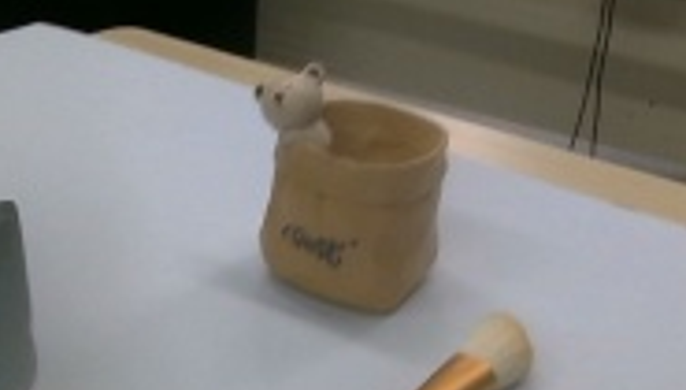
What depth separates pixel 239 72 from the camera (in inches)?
28.34

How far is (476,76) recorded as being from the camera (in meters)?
1.73

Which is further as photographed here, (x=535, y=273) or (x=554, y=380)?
(x=535, y=273)

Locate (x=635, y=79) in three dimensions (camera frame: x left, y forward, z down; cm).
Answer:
(-57.2, 155.9, -22.5)

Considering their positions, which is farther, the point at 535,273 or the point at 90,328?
the point at 535,273

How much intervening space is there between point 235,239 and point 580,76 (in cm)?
132.3

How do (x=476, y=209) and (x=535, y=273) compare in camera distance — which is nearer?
(x=535, y=273)

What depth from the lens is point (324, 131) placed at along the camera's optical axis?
357 millimetres

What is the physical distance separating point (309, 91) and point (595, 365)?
0.17m

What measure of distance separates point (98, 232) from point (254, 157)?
0.404 ft

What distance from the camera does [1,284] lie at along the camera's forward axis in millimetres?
82

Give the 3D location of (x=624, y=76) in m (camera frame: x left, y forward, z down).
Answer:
(-0.552, 1.565, -0.233)

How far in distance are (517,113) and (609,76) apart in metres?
0.21

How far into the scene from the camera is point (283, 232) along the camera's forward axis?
0.37 metres

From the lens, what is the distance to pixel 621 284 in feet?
1.32

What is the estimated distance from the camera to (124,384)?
0.32 m

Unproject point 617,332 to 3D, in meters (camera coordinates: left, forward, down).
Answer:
(-0.125, 0.366, 0.062)

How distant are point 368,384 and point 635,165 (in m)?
1.44

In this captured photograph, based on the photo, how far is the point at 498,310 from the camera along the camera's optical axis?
14.89 inches

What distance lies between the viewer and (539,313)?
0.38 meters

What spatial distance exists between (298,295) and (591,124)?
1.37 m

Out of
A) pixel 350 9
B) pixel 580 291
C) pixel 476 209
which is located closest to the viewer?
pixel 580 291

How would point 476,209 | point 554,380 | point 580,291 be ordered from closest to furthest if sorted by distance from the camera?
point 554,380
point 580,291
point 476,209
